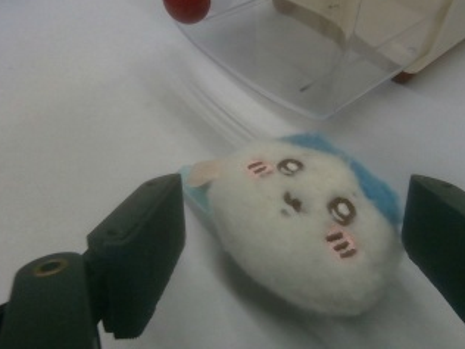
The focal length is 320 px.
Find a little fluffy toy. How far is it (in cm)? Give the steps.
Location: (302, 211)
Opposite edges: (225, 157), (385, 283)
Size in pixels = √((385 − 225)² + (283 − 157)²) = 204 px
Physical size ≈ 6.3 cm
Depth = focal length × physical size / size in pixels = 320 × 6.3 / 204 = 9.9 cm
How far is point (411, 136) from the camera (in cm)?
15.3
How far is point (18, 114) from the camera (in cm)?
16.4
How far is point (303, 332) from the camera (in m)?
0.10
